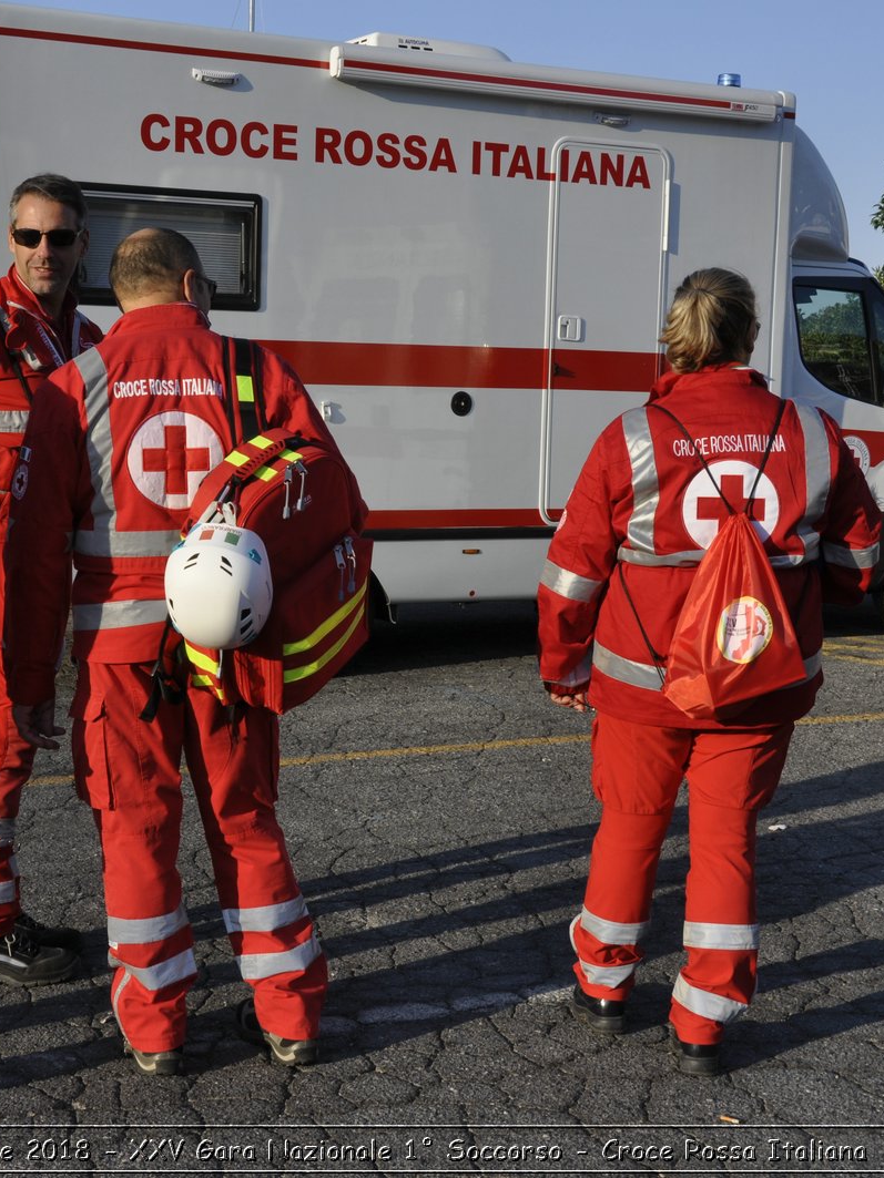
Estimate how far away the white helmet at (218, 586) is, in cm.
332.0
